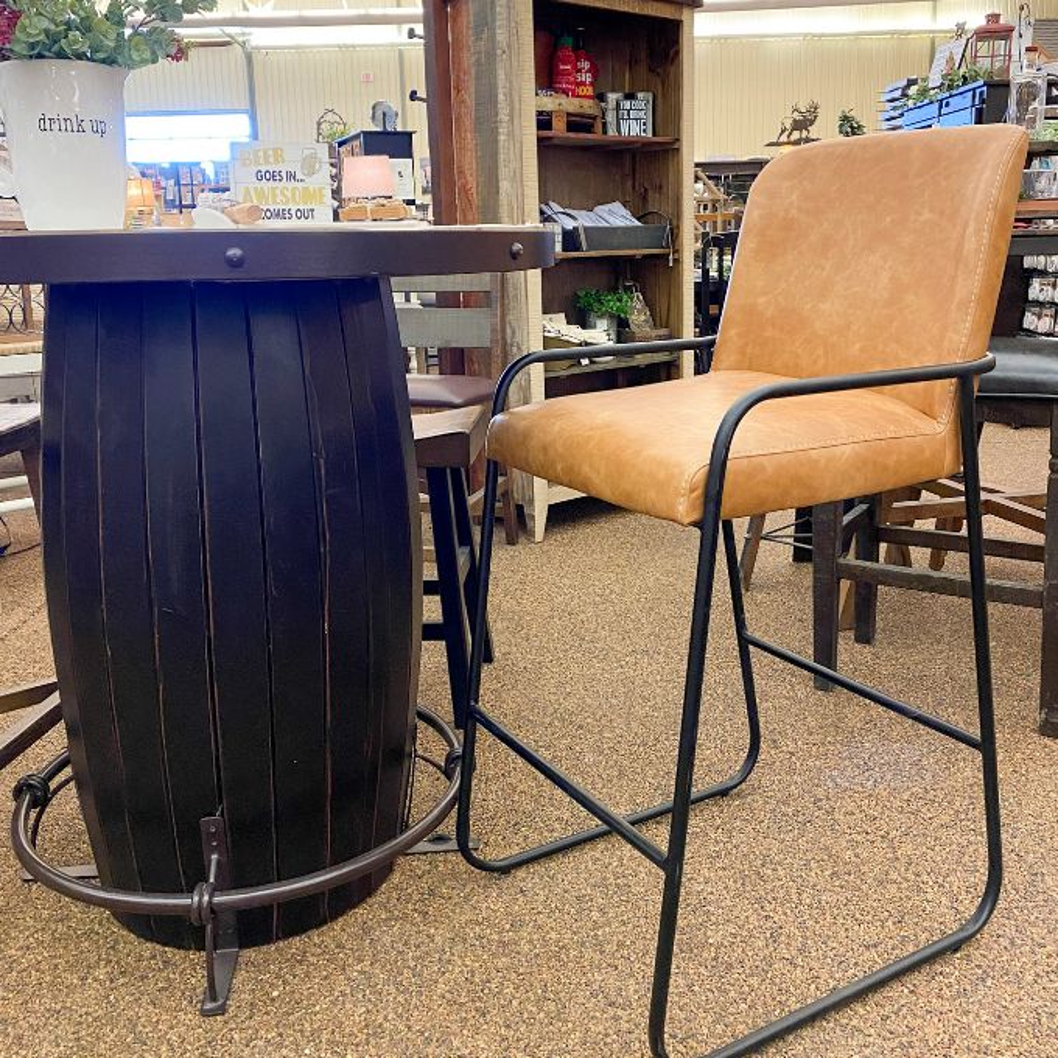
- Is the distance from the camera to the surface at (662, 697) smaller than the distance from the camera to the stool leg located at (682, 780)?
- no
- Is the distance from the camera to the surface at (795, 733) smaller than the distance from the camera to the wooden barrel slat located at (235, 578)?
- no
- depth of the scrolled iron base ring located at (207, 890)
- 7.7 feet
